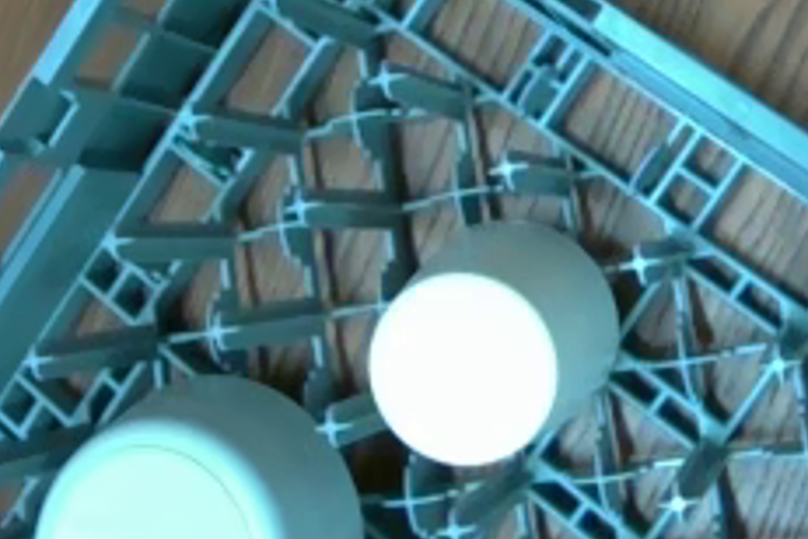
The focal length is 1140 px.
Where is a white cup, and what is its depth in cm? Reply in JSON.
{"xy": [501, 327], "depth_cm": 33.0}
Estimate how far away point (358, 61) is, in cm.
47.9
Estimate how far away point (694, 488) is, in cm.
42.1
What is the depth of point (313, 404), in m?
0.462
